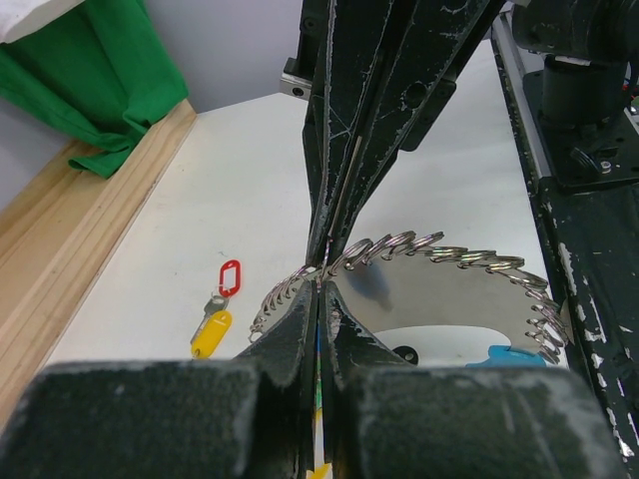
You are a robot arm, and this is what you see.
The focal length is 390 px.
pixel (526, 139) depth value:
387 mm
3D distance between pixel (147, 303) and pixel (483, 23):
399 mm
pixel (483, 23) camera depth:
145 mm
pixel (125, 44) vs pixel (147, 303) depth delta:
177 mm
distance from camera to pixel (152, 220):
530 mm
